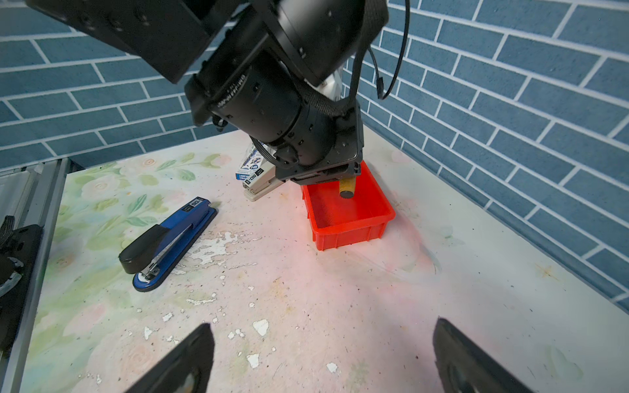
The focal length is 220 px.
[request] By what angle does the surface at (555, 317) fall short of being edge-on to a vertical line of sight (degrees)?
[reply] ~90 degrees.
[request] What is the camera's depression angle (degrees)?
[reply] ~44 degrees.
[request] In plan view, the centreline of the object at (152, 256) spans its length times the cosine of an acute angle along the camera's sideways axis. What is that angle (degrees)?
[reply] ~64 degrees.
